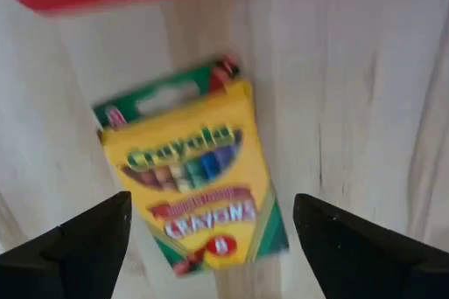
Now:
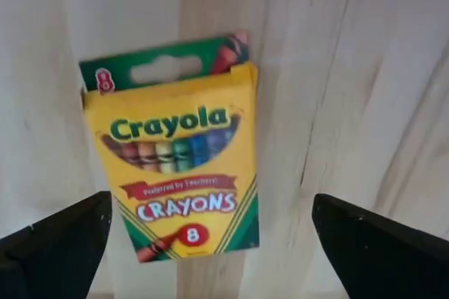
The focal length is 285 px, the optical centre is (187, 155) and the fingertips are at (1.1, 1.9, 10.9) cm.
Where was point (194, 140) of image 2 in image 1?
[204, 157]
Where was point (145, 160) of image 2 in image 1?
[163, 182]
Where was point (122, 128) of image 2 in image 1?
[138, 157]
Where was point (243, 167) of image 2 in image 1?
[256, 176]
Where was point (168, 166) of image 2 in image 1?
[185, 185]
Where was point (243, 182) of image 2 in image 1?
[259, 190]
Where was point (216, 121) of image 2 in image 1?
[220, 137]
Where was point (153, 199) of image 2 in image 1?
[177, 217]
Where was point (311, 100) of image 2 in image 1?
[311, 103]
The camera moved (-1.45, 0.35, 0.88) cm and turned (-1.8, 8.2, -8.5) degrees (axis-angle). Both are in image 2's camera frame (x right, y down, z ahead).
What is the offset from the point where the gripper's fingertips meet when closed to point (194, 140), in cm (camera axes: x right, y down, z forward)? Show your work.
In image 1: (204, 157)
Lens distortion: small
With the camera's turn undone = (204, 157) rotated by (1.8, -8.2, 8.5) degrees = (163, 148)
Disparity in x = 163 - 194 = -31 px
Pixels from centre = 163 - 187 = -24 px
Depth = (focal length × move right - pixels from centre × move ahead) / disparity = (285 × (-1.45) - (-24) × 0.88) / (-31) = (-413.25 - (-21.12)) / (-31) = -392.13 / (-31) = 12.6 cm
Right of the camera = (x - centre x) × depth / focal length = (194 - 187) × 12.6 / 285 = 0.3 cm
Down from the camera = (y - centre y) × depth / focal length = (140 - 155) × 12.6 / 285 = -0.7 cm
From the fingertips = (right, down, depth) - fingertips = (0.3, -0.7, 12.6) - (1.1, 1.9, 10.9) = (-0.8, -2.6, 1.7) cm
Would the fingertips close on that exact spot? no
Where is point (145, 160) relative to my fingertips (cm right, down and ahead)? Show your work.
In image 1: (163, 182)
Lens distortion: small
With the camera's turn undone = (163, 182) rotated by (1.8, -8.2, 8.5) degrees = (118, 167)
Disparity in x = 118 - 145 = -27 px
Pixels from centre = 118 - 187 = -69 px
Depth = (focal length × move right - pixels from centre × move ahead) / disparity = (285 × (-1.45) - (-69) × 0.88) / (-27) = (-413.25 - (-60.72)) / (-27) = -352.53 / (-27) = 13.1 cm
Right of the camera = (x - centre x) × depth / focal length = (145 - 187) × 13.1 / 285 = -1.9 cm
Down from the camera = (y - centre y) × depth / focal length = (160 - 155) × 13.1 / 285 = 0.2 cm
From the fingertips = (right, down, depth) - fingertips = (-1.9, 0.2, 13.1) - (1.1, 1.9, 10.9) = (-3.0, -1.7, 2.2) cm
Would the fingertips close on that exact spot? no
